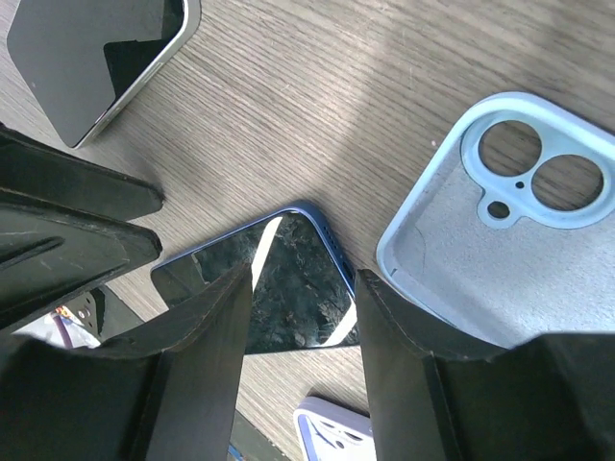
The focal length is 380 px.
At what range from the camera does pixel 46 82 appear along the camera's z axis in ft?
0.692

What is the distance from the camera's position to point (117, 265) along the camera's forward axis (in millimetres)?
158

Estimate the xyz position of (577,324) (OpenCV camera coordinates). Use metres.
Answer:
(0.085, 0.030, 0.117)

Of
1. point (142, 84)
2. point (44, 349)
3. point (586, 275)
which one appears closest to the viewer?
point (44, 349)

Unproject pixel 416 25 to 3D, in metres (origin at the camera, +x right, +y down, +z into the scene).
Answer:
(0.031, -0.059, 0.107)

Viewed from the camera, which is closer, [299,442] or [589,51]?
[589,51]

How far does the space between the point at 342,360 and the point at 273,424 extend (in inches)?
4.27

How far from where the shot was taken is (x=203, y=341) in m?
0.082

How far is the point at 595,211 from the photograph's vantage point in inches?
3.98

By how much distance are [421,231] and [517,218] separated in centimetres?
3.1

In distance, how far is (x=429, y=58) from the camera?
0.109 metres

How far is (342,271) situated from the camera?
0.158 meters

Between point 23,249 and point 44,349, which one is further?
point 23,249

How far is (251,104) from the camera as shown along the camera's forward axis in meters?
0.152

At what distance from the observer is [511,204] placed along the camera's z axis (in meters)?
0.113

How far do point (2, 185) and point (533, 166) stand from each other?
22.5 centimetres

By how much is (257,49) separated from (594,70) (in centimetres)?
10.5
